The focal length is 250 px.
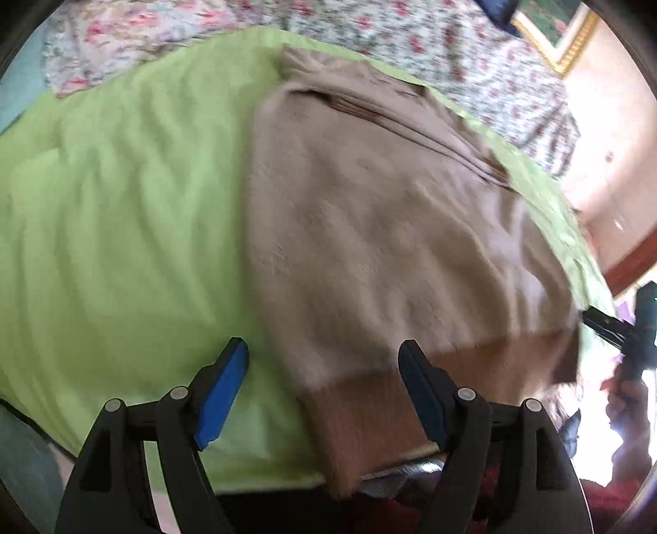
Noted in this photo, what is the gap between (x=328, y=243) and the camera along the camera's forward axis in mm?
147

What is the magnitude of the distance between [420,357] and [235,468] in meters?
0.099

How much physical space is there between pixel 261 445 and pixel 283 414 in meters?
0.020

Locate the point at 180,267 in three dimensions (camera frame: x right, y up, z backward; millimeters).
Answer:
(-73, 4, -114)

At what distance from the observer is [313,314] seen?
12.8cm

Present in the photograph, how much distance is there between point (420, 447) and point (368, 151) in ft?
0.794

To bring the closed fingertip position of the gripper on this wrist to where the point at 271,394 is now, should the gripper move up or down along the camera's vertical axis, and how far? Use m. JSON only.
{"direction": "down", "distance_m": 0.020}

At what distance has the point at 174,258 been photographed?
11.5cm

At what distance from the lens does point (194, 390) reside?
2.80 inches

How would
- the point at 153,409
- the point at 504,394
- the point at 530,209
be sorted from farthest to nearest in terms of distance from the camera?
the point at 530,209 > the point at 504,394 > the point at 153,409

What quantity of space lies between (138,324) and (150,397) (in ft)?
0.115

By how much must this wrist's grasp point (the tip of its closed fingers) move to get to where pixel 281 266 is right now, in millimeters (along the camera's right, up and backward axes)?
(-22, 39, -3)

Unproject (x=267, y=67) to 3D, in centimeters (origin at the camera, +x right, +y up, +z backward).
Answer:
(-8.2, 30.4, -27.0)

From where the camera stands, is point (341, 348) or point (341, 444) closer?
point (341, 444)

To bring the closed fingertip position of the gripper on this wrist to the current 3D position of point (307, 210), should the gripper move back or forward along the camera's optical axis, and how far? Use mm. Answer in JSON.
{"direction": "forward", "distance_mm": 21}

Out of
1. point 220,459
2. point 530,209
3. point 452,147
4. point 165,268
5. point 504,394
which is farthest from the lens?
point 530,209

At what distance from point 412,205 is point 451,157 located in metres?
0.204

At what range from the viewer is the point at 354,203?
0.170 metres

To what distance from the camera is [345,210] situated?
0.164m

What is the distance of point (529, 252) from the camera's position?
0.269 metres

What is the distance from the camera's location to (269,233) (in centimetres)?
13.8

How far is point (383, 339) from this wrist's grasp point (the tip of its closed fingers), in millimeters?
33

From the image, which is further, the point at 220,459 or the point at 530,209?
the point at 530,209

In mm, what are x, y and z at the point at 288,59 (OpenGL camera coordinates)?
(-50, 312, -264)

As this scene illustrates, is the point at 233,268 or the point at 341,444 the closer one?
the point at 341,444

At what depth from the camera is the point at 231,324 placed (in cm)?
11.2

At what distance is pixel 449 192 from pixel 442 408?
0.244 meters
